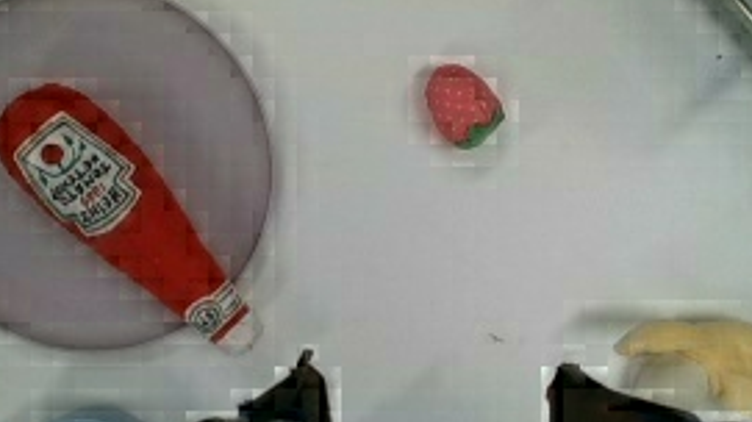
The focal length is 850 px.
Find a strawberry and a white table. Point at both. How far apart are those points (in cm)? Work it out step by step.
Strawberry: pixel (464, 104), depth: about 57.8 cm
White table: pixel (450, 256), depth: about 59.4 cm
Gap across the image: about 10.3 cm
Depth gap = 59.4 - 57.8 = 1.6 cm
Distance = sqrt(gap across the image^2 + depth gap^2) = sqrt(10.3^2 + 1.6^2) = 10.4 cm
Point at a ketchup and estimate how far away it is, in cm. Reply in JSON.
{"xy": [120, 220], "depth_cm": 52.6}
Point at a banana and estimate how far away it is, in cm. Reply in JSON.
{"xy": [711, 362], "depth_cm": 57.9}
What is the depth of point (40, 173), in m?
0.52
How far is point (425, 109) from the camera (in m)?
0.59
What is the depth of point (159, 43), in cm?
56.4
